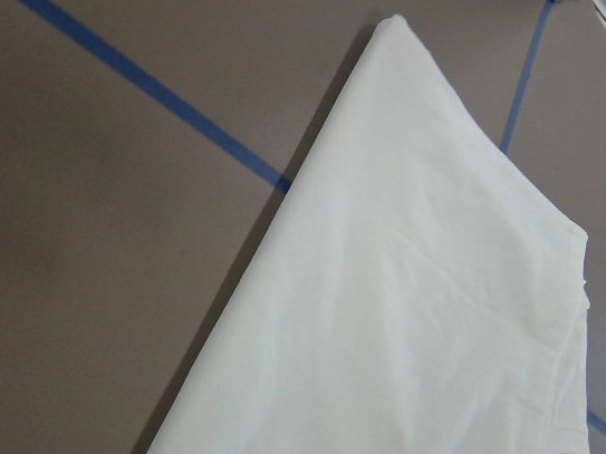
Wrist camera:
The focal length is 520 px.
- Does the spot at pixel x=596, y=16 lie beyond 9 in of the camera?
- yes
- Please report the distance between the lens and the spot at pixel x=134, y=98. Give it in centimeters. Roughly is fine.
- roughly 26 cm
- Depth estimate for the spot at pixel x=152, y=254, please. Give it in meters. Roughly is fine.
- roughly 0.25 m
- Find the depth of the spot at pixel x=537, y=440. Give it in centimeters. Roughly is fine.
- roughly 41 cm
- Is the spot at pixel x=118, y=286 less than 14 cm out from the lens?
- no
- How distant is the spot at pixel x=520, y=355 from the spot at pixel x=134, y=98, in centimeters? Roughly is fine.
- roughly 34 cm
